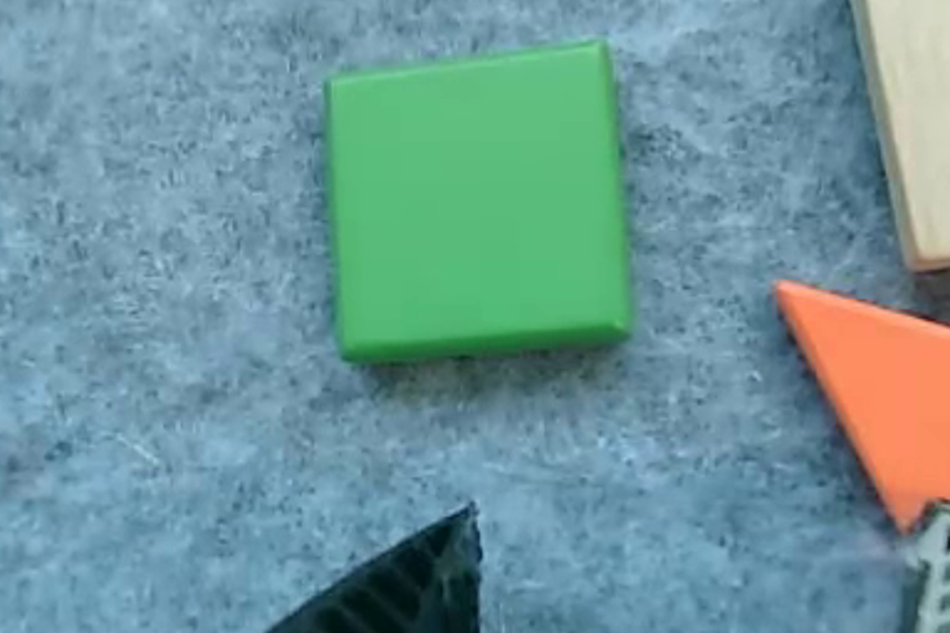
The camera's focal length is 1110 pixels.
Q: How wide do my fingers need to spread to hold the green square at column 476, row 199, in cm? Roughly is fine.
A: 3
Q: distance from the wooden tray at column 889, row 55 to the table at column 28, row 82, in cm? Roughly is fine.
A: 11
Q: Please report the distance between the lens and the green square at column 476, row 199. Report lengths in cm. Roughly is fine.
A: 13
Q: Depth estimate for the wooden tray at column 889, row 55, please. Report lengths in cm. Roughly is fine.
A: 13
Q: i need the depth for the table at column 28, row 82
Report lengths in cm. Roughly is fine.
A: 15
